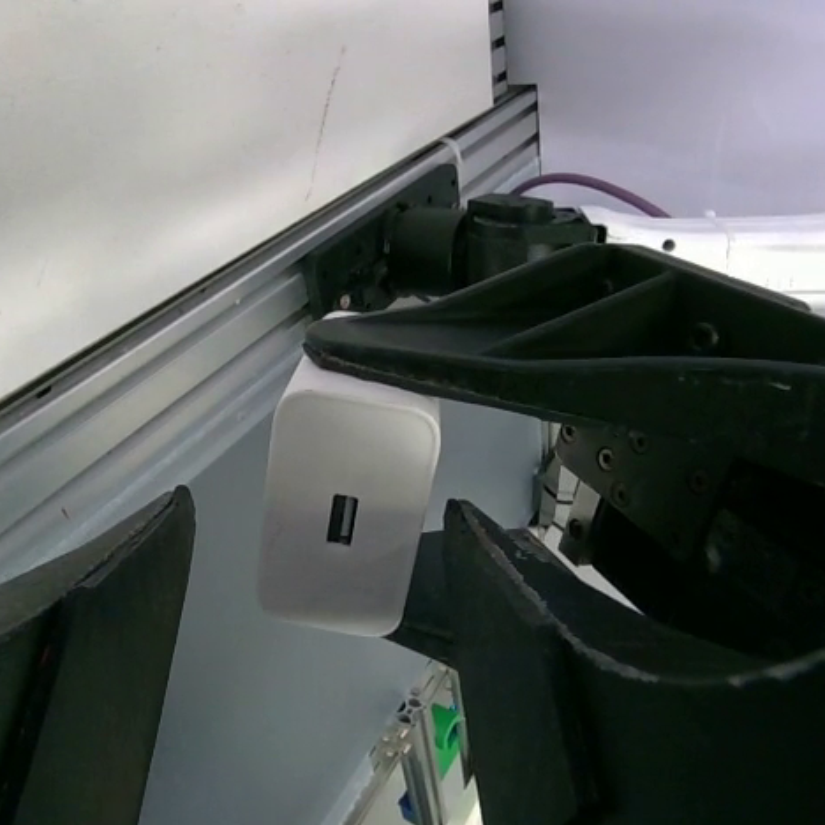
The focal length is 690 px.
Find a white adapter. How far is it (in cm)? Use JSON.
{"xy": [356, 445], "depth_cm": 12.8}
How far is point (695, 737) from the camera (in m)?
0.047
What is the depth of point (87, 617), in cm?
8.9
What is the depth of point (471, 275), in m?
0.457
